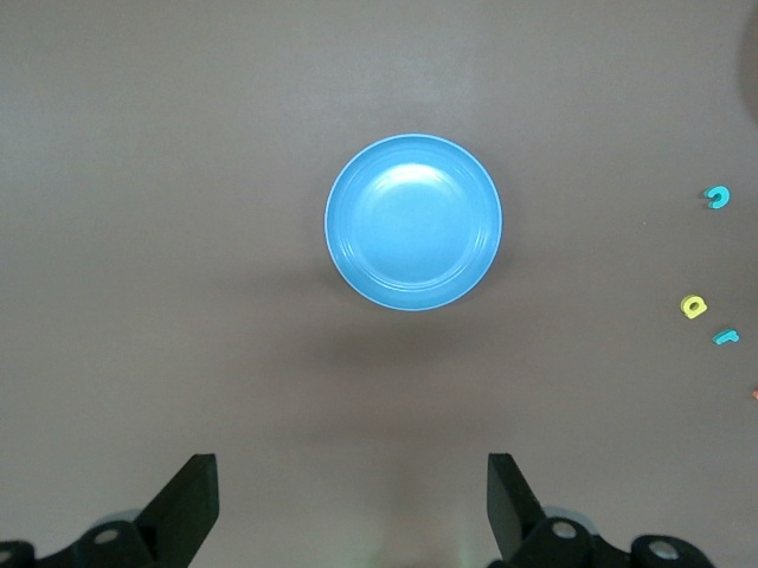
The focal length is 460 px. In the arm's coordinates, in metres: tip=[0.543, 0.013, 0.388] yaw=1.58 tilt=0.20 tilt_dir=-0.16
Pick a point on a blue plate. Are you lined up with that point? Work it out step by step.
Blue plate: pixel (415, 215)
Where the gripper would land: (384, 250)
Gap right in the image: about 0.036 m
Gap up in the image: about 0.039 m
Image right, in the arm's axes = (cos(yaw), sin(yaw)) = (cos(1.58), sin(1.58)) = (-0.009, 1.000)
Image up, in the arm's axes = (-sin(yaw), cos(yaw)) = (-1.000, -0.009)
Move = gap right * image right + gap up * image up = 0.036 * (-0.009, 1.000) + 0.039 * (-1.000, -0.009) = (-0.039, 0.036) m
New position = tip + move = (0.543, 0.013) + (-0.039, 0.036) = (0.504, 0.049) m
Length of the move = sqrt((-0.039)^2 + 0.036^2) = 0.053 m
Lined up (within 0.02 m)? 0.053 >= 0.02, so no
